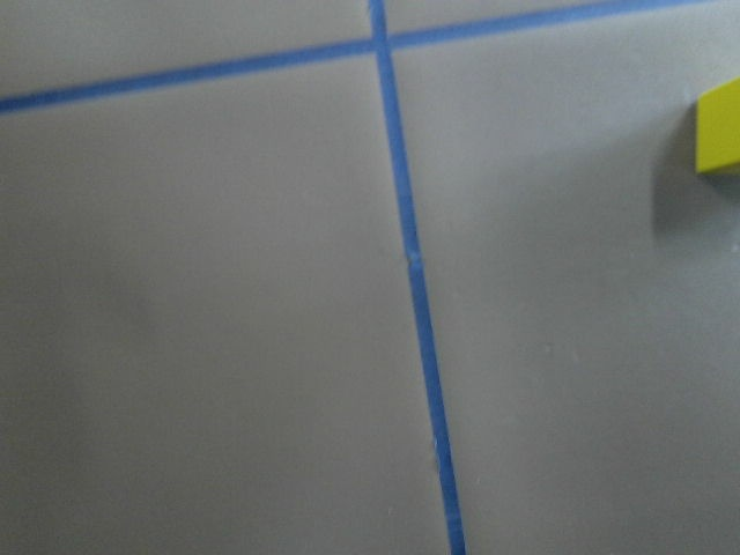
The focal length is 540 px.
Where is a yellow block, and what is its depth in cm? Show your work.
Position in the image: (719, 138)
Edge pixels: (717, 87), (717, 174)
Size in pixels = 174 - 87 = 87 px
Actual size ≈ 5.2 cm
Distance from the camera = focal length · actual size / size in pixels = 540 · 5.2 / 87 = 32.3 cm
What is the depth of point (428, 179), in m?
0.340
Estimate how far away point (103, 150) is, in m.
0.338
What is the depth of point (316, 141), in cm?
33.9
